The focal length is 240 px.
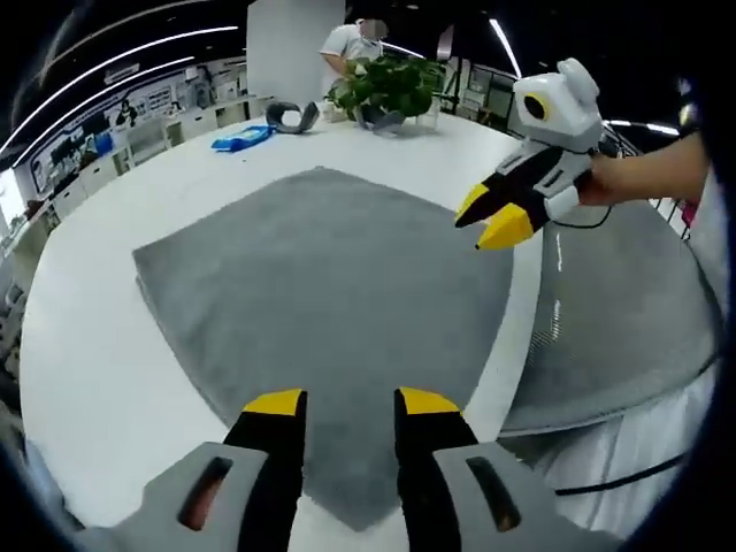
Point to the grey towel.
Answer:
(328, 311)

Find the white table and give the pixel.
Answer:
[92, 368]

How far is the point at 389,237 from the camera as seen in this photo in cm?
27.9

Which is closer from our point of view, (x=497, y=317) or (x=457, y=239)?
(x=497, y=317)

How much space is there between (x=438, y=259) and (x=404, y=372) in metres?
0.138

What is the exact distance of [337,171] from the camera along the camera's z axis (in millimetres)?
405

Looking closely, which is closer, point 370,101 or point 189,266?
point 189,266

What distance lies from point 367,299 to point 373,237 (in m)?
0.090

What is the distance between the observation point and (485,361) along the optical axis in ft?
0.586

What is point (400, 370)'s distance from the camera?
17.3 cm

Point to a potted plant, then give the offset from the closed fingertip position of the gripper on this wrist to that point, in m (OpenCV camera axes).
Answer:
(389, 86), offset (0.098, -0.656, 0.459)

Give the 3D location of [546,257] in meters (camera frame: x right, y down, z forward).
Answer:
(0.284, -0.035, 0.286)

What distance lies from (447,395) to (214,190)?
1.488ft

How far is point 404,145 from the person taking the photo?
0.575 meters

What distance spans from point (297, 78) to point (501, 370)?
337.8 centimetres

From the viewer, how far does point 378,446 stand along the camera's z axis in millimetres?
133

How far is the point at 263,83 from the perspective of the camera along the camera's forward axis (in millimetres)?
2401

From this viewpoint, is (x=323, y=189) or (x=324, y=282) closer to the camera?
(x=324, y=282)

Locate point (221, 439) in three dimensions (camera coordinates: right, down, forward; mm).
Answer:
(-96, 112, 122)

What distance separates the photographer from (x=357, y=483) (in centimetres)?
11.4
